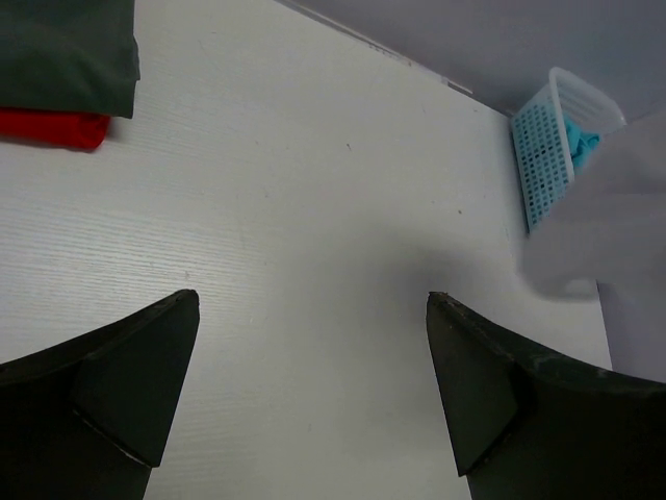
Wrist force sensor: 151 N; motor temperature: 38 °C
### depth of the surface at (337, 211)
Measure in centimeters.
48.1 cm.

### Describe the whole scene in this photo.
A pale, mostly bare surface fills the view, with the two dark gripper fingers reaching in from the bottom corners. Folded dark green and red fabric lies at the upper left, and a white perforated basket with something turquoise inside stands at the upper right. A blurry, pale grey shape partly covers the basket on the right side.

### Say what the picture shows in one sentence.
An open gripper is over a light-coloured surface, with dark green and red folded cloth on one side and a white basket holding a turquoise item on the other.

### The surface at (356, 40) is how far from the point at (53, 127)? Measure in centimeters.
40.8 cm.

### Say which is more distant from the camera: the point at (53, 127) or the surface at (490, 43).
The surface at (490, 43).

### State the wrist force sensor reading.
The wrist force sensor reads 151 N.

